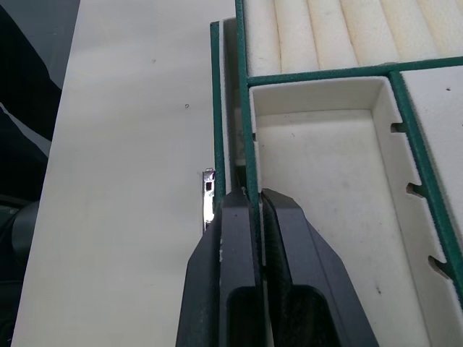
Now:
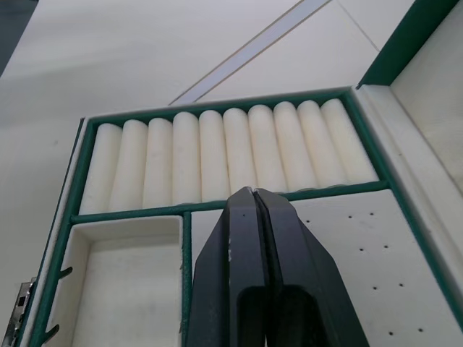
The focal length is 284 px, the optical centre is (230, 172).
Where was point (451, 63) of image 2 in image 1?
out of view
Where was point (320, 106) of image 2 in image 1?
out of view
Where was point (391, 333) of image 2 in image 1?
out of view
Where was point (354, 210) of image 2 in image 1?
out of view
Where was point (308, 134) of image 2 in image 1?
out of view
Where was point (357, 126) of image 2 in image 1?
out of view
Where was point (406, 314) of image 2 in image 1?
out of view
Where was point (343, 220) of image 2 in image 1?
out of view
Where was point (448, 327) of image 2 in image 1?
out of view
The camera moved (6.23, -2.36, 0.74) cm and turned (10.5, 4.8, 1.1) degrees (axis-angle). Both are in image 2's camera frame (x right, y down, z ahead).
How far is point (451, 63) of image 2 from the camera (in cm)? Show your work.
Match in image 1: out of view, so can't triangulate
Depth: about 13.1 cm
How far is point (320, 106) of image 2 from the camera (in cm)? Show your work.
Match in image 1: out of view, so can't triangulate
Depth: about 16.6 cm
